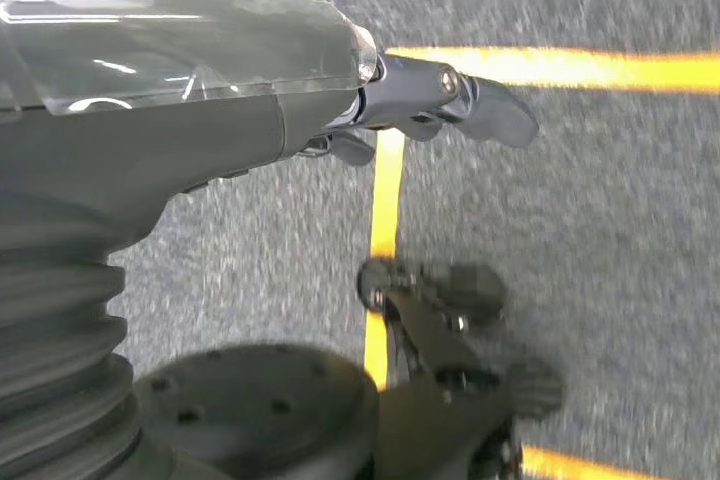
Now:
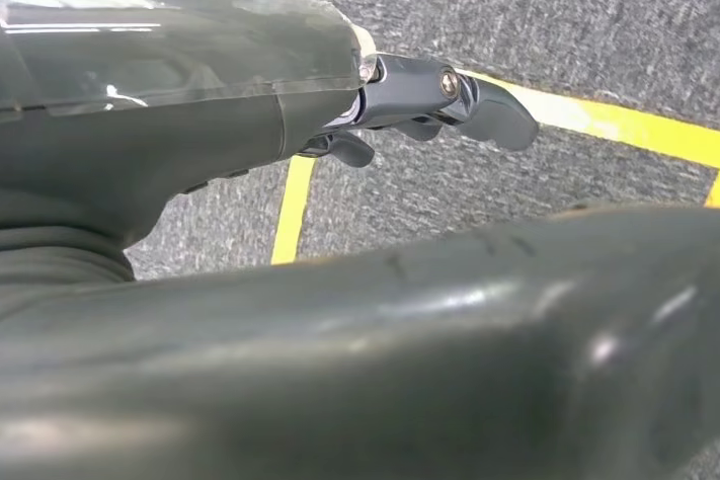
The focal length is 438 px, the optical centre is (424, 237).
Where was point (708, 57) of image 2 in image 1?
out of view
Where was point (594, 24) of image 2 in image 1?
out of view
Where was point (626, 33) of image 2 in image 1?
out of view
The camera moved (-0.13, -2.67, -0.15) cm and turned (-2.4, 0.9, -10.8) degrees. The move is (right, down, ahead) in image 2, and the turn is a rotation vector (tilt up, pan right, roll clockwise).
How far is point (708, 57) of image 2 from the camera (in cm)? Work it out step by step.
Match in image 1: out of view, so can't triangulate
Depth ≈ 29.8 cm
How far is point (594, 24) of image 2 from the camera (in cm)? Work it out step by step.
Match in image 1: out of view, so can't triangulate
Depth ≈ 31.7 cm
